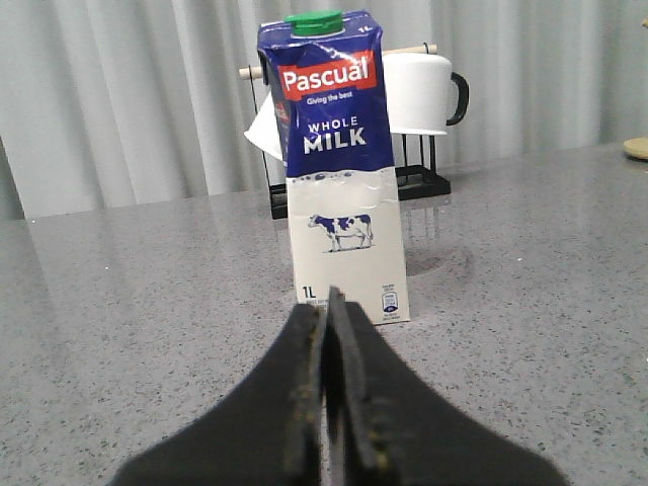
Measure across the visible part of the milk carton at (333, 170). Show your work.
Physical size ≈ 6.5 cm
Edge pixels: (286, 175), (392, 164)
Size in pixels = √((392 − 286)² + (175 − 164)²) = 107 px
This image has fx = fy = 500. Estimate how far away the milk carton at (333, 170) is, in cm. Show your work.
Depth = focal length × physical size / size in pixels = 500 × 6.5 / 107 = 30.4 cm
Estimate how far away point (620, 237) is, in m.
0.44
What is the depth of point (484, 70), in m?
0.76
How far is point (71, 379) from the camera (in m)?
0.33
